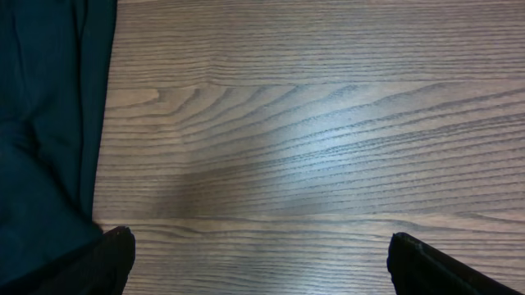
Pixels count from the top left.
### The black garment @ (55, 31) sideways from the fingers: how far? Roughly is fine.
19 cm to the left

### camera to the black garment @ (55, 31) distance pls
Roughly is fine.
about 25 cm

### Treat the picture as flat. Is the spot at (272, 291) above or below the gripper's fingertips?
below

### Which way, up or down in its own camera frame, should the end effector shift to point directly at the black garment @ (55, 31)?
up

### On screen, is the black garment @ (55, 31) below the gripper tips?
no

